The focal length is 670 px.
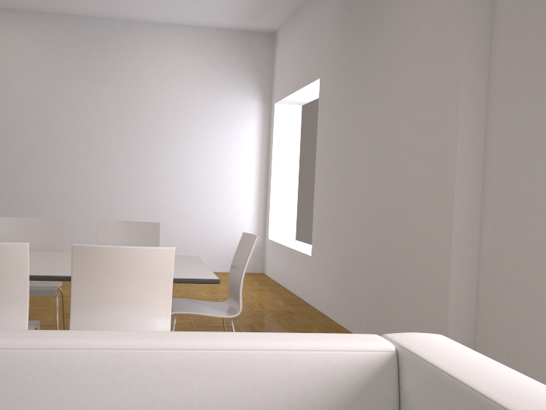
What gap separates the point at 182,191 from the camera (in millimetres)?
9528

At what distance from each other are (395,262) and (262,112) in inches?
203

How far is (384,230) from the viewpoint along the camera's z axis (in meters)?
5.24

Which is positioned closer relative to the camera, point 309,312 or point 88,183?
point 309,312

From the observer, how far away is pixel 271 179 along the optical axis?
376 inches

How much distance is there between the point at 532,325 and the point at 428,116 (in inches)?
62.6

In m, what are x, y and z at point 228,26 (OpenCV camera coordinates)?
(-0.62, -2.52, 9.41)

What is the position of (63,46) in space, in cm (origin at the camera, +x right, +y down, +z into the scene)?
(-288, -218, 913)

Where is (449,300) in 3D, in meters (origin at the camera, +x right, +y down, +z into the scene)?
(1.09, 0.59, 4.16)

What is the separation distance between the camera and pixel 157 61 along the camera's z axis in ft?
30.8

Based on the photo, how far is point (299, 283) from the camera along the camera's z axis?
7738 mm

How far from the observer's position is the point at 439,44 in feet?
14.6

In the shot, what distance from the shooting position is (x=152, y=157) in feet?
30.9

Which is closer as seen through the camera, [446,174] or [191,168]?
[446,174]

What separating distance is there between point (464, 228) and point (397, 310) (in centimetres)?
104

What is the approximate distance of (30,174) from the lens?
9.08 m

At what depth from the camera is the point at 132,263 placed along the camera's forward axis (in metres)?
3.10

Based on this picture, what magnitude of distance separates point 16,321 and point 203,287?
509 centimetres

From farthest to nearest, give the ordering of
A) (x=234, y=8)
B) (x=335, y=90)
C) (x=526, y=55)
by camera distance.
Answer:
(x=234, y=8) → (x=335, y=90) → (x=526, y=55)

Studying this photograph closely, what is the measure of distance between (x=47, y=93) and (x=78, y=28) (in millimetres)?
993

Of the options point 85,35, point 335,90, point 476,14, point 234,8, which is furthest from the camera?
point 85,35

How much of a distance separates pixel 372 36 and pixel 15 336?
15.6 feet

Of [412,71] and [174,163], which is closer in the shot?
[412,71]
